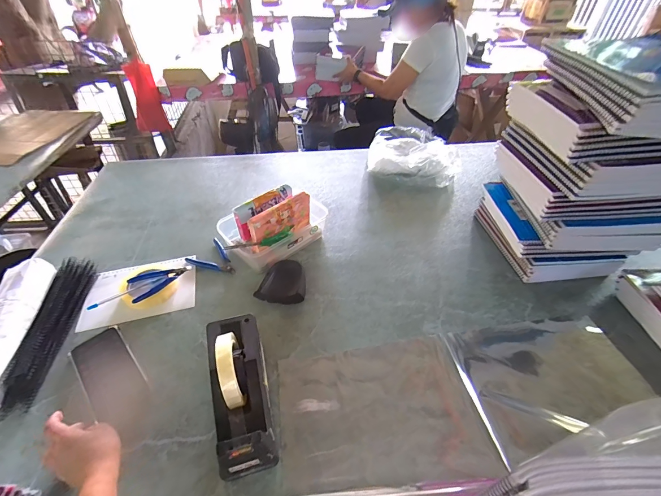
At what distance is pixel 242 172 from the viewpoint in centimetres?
103.4

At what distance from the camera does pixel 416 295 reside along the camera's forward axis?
2.232ft

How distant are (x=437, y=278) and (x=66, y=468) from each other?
2.212 feet

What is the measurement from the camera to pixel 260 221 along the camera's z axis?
0.656 m

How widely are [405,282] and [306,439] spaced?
0.372 meters

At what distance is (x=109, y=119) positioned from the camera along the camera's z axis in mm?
1869

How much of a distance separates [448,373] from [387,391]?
0.109 meters

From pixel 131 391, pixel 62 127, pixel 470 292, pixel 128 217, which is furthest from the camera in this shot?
pixel 62 127

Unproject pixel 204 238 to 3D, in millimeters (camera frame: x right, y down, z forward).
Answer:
(-312, -24, 784)

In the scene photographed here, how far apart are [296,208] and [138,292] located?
1.200 ft

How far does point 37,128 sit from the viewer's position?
1.630m

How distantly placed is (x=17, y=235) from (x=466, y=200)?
2213mm

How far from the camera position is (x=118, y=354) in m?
0.551

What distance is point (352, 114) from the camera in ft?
7.919

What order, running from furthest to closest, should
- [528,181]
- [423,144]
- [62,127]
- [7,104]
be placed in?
[7,104] > [62,127] > [423,144] > [528,181]

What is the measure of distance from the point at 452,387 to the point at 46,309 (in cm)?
75.2

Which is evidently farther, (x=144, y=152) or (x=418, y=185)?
(x=144, y=152)

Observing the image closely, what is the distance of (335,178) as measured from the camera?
3.276ft

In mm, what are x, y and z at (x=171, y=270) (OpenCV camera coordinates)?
(-343, 48, 683)

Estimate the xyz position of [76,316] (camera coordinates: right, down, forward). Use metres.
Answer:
(-0.490, 0.133, 0.612)

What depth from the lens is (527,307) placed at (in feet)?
2.110

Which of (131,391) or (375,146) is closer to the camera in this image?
(131,391)
